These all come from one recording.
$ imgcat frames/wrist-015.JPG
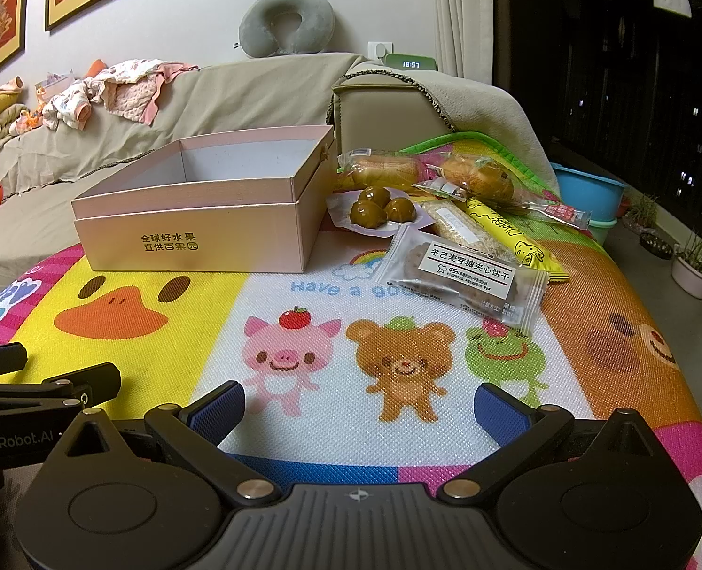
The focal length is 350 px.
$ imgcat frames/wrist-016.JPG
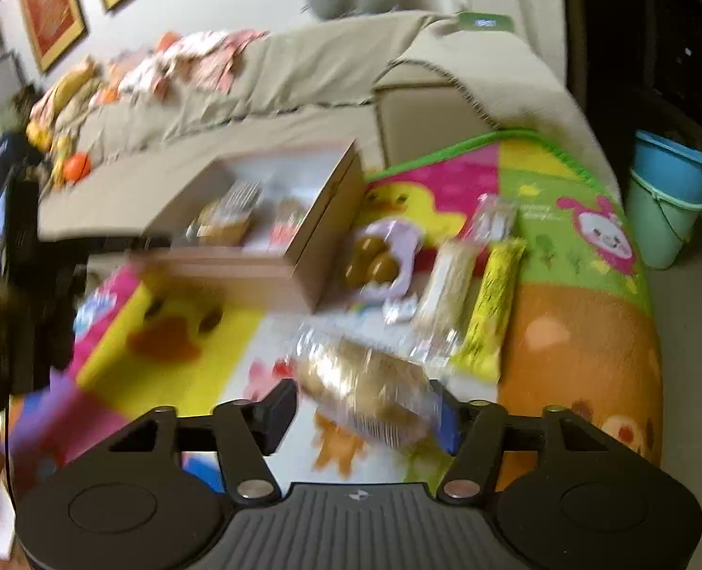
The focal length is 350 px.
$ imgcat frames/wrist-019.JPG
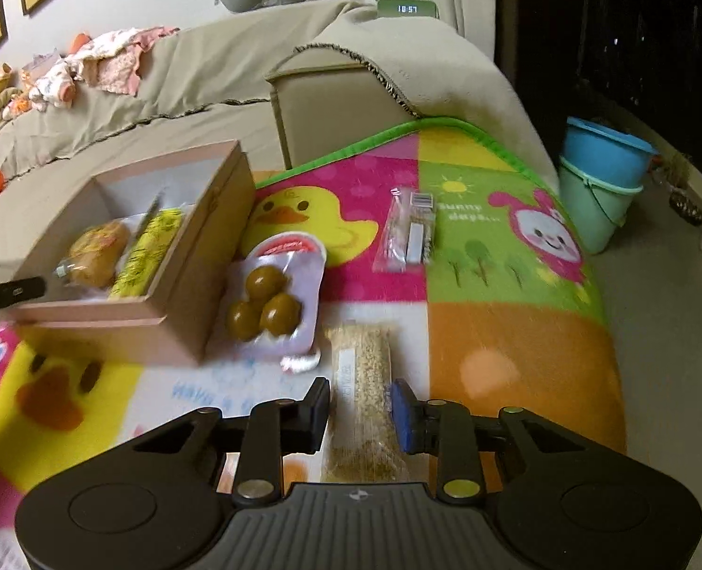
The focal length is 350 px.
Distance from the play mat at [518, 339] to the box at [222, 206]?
23.4 centimeters
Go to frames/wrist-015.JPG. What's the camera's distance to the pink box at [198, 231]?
21.7 centimeters
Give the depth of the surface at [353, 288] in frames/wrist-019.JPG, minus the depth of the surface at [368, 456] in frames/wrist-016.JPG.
5.2 centimeters
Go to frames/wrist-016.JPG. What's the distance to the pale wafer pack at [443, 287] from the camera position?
24.7 centimeters
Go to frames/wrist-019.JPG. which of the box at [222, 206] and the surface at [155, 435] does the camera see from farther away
The box at [222, 206]
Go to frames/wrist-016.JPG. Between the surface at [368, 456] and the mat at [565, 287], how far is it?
20.1 centimeters
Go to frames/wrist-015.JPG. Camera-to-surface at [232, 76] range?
89.3 centimeters
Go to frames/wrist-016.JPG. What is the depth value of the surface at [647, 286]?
26.3 centimeters
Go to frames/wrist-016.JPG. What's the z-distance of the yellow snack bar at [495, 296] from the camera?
23.6 centimeters
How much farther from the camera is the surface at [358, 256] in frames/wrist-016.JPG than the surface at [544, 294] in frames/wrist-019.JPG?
6.3 centimeters
